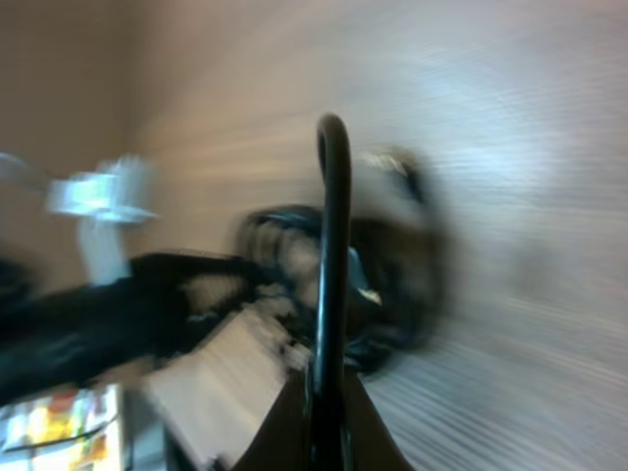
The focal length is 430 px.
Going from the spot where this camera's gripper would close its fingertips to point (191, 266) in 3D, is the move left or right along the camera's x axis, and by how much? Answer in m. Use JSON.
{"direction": "left", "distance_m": 0.082}

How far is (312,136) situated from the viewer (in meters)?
0.31

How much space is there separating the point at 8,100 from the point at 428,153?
771mm

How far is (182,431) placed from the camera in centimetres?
66.2

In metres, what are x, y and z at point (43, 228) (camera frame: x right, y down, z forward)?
(-0.472, -0.013, 0.750)

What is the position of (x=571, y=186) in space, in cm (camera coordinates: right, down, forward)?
(10.6, -2.0, 17.2)

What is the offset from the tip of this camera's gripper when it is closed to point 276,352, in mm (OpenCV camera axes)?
(-36, 72, 294)

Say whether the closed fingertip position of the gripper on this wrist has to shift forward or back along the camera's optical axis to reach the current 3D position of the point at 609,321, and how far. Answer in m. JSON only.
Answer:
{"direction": "forward", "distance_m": 0.069}

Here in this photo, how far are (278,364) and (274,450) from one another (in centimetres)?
34.1

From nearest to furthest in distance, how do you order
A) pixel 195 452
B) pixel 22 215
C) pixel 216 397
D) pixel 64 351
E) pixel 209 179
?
pixel 64 351
pixel 209 179
pixel 216 397
pixel 195 452
pixel 22 215

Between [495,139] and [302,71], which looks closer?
[495,139]

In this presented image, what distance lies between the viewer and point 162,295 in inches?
10.23

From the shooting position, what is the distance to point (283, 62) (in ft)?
1.11

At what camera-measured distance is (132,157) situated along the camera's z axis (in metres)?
0.76

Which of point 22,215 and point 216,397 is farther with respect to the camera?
point 22,215

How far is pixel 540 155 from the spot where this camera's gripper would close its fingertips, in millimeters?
146

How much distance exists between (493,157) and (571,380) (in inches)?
4.10

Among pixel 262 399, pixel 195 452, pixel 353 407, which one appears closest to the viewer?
pixel 353 407

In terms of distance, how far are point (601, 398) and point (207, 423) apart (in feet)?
1.67

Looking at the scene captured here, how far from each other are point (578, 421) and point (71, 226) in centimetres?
81.7

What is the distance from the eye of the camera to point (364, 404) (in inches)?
2.92

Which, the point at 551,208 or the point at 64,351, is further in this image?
the point at 64,351

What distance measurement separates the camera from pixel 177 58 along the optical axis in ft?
1.76

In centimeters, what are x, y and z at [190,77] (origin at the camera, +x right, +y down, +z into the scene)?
(-14.6, -18.6, 50.4)

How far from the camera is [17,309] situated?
0.24 m

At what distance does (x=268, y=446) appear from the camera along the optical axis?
0.06 meters

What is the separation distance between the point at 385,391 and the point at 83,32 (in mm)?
817
